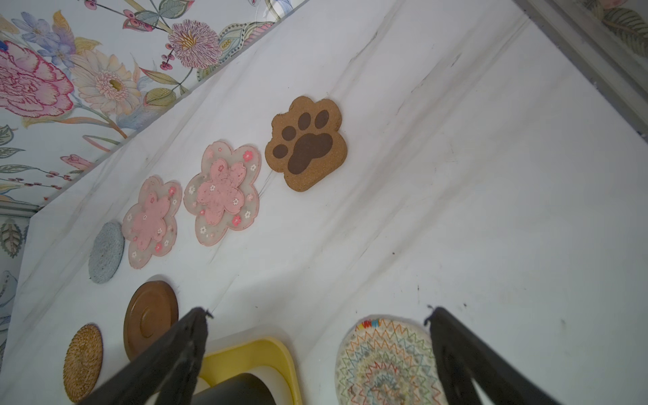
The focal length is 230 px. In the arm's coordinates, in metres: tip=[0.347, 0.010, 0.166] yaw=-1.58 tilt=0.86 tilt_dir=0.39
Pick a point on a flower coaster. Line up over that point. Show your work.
Flower coaster: at (221, 197)
Spot straight below the gripper: (376, 288)
Offset right in the image ≈ -0.219 m
Offset up in the image ≈ 0.116 m
Image right, in the arm's axes = (cos(yaw), sin(yaw)) = (cos(-1.58), sin(-1.58)) = (-0.009, -1.000)
Image up, in the arm's axes = (-sin(yaw), cos(yaw)) = (1.000, -0.009)
Move = offset right · image right + offset up · image up = -0.219 · (-0.009, -1.000) + 0.116 · (1.000, -0.009) = (0.118, 0.218) m
New position = tip + move = (0.347, 0.010) + (0.118, 0.218) = (0.465, 0.228) m
Distance to move = √(0.118² + 0.218²) = 0.248 m
Lined up already (within 0.02 m)? 0.248 ≥ 0.02, so no
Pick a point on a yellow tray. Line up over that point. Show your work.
Yellow tray: at (230, 361)
Spot straight below the gripper: (376, 288)
Offset right in the image ≈ -0.175 m
Offset up in the image ≈ -0.080 m
Image right, in the arm's axes = (cos(yaw), sin(yaw)) = (cos(-1.58), sin(-1.58)) = (-0.009, -1.000)
Image up, in the arm's axes = (-sin(yaw), cos(yaw)) = (1.000, -0.009)
Move = offset right · image right + offset up · image up = -0.175 · (-0.009, -1.000) + (-0.080) · (1.000, -0.009) = (-0.078, 0.176) m
New position = tip + move = (0.347, 0.010) + (-0.078, 0.176) = (0.269, 0.186) m
Distance to move = √((-0.078)² + 0.176²) = 0.193 m
Lined up already (within 0.02 m)? 0.193 ≥ 0.02, so no
